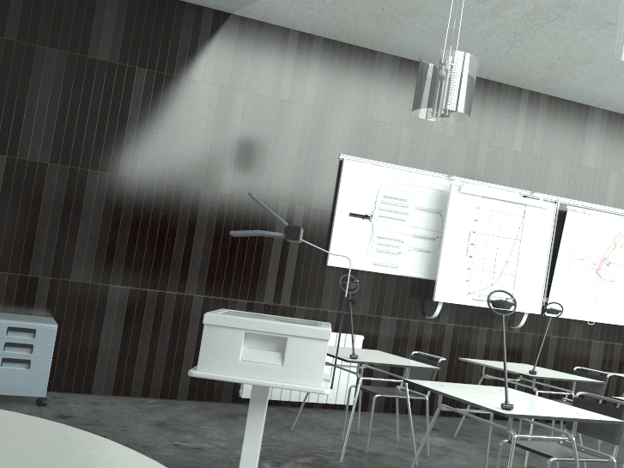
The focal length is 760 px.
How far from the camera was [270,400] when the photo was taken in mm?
6545

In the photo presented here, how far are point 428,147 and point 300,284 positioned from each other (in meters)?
1.79

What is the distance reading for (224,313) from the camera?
338cm

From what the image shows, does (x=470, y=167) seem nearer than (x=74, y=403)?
No

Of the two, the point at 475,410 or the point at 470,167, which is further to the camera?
the point at 470,167

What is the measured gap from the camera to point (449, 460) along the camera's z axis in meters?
5.31

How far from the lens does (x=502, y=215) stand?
23.5 feet

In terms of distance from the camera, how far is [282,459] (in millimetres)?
4689

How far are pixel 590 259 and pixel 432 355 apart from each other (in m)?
2.92

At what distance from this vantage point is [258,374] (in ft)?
10.7

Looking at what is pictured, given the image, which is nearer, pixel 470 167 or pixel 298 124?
pixel 298 124

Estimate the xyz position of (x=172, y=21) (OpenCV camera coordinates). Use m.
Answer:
(-1.15, -1.75, 6.27)

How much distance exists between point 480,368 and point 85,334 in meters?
3.73

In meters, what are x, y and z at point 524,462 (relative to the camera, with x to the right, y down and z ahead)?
(1.56, 1.68, 5.60)

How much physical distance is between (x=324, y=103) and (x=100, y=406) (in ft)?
10.4

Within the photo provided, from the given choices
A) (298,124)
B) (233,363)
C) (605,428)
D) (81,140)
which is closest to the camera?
(233,363)

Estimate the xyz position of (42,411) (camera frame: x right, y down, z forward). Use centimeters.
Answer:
(-184, 121, 513)

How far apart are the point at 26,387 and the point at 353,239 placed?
3.00 m

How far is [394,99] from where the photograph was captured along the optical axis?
7.02 meters

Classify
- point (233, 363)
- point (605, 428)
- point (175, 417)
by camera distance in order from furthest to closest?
point (175, 417) → point (605, 428) → point (233, 363)

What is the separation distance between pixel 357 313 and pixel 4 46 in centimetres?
363

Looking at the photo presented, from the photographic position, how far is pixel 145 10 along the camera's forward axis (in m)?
6.19

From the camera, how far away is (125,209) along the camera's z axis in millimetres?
6059
